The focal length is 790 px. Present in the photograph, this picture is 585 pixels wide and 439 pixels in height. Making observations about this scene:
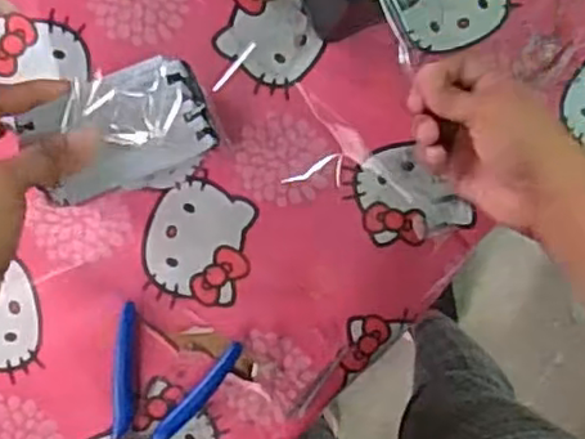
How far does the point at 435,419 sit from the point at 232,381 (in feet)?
0.941

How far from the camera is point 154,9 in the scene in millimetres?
544

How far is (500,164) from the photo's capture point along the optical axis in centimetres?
45.5

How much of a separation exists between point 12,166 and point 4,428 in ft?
0.802

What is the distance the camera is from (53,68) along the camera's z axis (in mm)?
545

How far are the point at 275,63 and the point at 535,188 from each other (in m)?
0.205

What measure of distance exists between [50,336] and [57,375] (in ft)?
0.088

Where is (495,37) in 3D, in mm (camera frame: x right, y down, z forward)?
(145, -130, 552)

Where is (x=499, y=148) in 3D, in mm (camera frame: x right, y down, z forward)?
(120, -41, 450)

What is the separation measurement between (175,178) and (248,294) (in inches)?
3.72

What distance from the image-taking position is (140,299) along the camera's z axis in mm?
558

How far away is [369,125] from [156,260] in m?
0.174

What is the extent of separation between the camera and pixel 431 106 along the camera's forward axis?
48.1 centimetres

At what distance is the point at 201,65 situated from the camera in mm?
548

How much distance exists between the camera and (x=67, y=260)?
0.553m

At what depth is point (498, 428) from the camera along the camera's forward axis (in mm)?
657

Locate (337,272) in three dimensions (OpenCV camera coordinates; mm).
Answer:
(32, 37, 560)

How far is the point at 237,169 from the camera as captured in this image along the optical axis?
55.3cm
